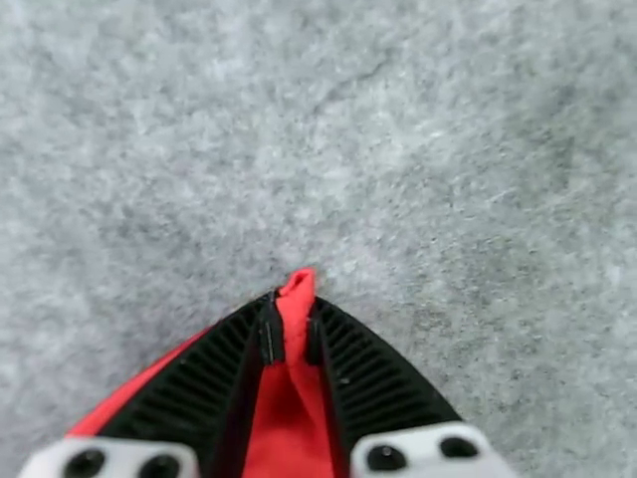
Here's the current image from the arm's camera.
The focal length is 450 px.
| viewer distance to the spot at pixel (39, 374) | 12.3 cm. |
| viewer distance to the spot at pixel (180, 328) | 11.9 cm. |
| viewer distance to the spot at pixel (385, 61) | 9.6 cm. |
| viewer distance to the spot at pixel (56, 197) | 10.2 cm. |
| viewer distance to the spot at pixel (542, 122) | 10.4 cm. |
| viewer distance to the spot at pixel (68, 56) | 9.1 cm. |
